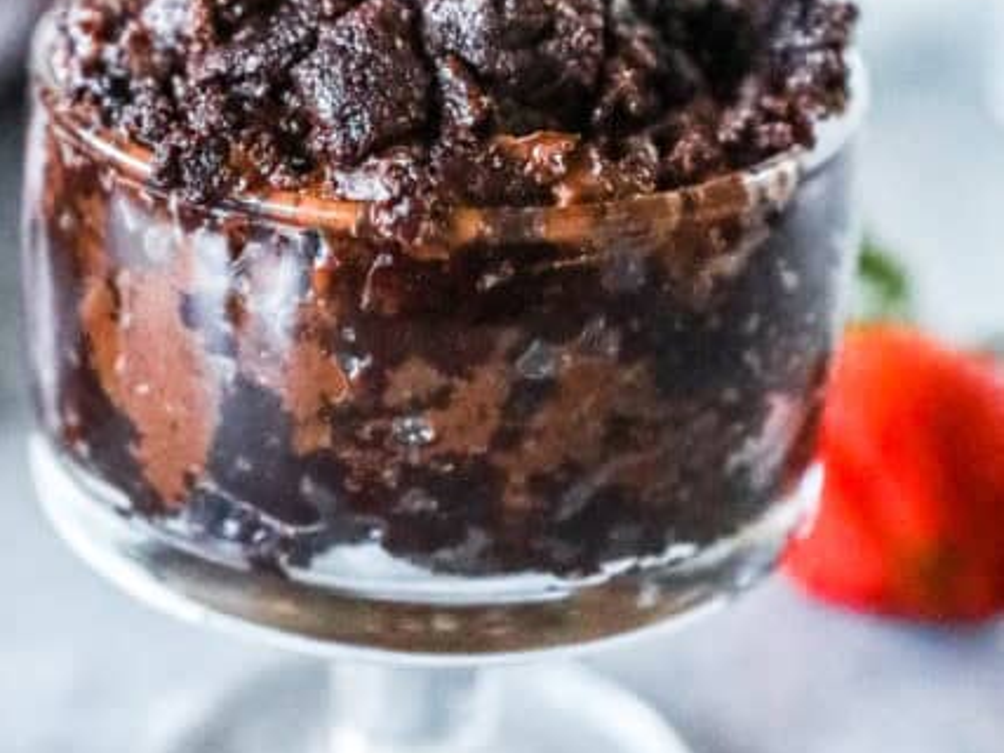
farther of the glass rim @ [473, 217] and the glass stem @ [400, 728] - the glass stem
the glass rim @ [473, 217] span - 78 mm
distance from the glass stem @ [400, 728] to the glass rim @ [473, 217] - 101 mm
